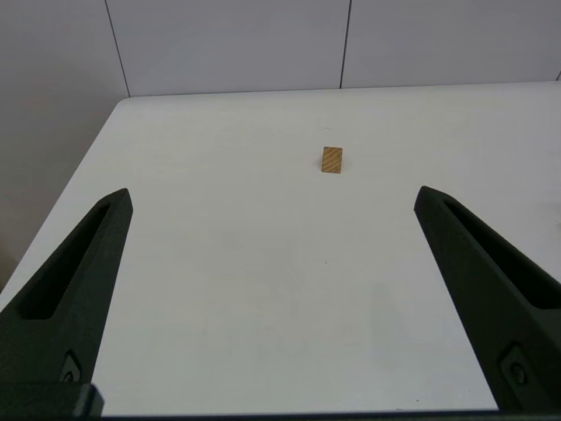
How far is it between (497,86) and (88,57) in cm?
75.0

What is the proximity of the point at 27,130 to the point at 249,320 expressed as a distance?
69.2 cm

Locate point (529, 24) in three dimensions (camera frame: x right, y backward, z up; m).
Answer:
(0.416, -0.667, 0.312)

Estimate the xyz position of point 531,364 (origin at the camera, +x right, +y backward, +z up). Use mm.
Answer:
(49, -76, -30)

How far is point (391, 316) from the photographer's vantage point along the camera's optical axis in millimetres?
341

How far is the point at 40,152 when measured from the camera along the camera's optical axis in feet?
2.540

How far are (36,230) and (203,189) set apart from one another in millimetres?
707

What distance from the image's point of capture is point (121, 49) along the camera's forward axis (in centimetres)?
64.3

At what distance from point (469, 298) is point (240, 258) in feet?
0.999

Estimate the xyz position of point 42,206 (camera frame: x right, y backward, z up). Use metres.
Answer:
(-0.582, -0.876, 0.011)

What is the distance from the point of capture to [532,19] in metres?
0.661

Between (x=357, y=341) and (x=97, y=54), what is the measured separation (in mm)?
638

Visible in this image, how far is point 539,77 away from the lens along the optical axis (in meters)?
0.736

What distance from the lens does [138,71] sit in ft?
2.197

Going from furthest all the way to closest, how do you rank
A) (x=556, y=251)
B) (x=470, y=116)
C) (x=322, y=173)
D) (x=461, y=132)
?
(x=470, y=116)
(x=461, y=132)
(x=322, y=173)
(x=556, y=251)

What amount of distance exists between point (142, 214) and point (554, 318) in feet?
1.387

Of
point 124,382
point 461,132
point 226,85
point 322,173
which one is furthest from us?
point 226,85

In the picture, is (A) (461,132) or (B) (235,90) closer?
(A) (461,132)

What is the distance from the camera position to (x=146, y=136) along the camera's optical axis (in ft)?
1.903

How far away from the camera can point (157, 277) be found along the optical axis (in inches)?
14.41

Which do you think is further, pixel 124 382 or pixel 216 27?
pixel 216 27

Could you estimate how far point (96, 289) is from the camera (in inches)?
3.27

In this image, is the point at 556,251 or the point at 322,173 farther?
the point at 322,173
